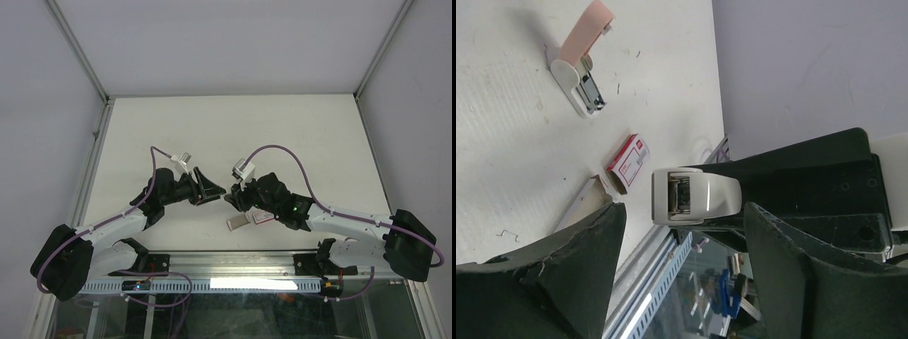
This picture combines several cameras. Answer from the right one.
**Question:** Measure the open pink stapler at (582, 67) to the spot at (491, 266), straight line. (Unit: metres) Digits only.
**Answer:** 0.217

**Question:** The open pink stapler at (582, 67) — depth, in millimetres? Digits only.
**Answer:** 241

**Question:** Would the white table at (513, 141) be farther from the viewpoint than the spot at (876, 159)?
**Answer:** Yes.

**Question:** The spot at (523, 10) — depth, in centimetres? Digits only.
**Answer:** 20.9

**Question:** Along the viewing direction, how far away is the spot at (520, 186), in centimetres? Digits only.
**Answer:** 21.2

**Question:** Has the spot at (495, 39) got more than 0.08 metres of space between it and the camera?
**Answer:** Yes.

